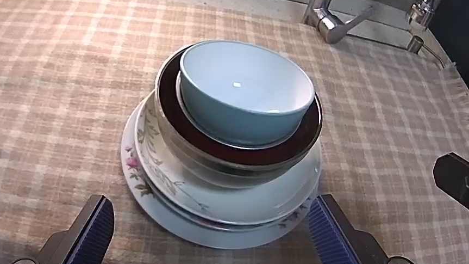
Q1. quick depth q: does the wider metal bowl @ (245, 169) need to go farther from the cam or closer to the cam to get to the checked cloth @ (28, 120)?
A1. farther

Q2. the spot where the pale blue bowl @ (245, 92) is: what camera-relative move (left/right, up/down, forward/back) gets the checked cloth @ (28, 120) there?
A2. right: 238 mm, then up: 26 mm, then back: 66 mm

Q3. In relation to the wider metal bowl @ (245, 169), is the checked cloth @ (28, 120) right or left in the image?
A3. left

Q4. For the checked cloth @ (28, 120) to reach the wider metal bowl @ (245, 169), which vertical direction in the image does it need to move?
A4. down

